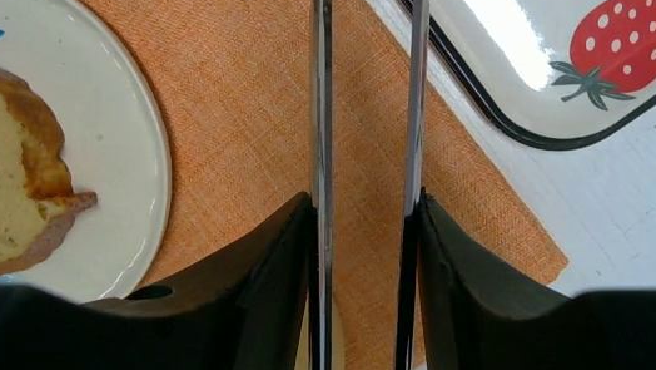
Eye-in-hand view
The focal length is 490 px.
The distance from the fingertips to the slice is 188 millimetres.
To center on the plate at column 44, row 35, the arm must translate left.
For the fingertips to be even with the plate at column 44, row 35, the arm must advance 114 millimetres.
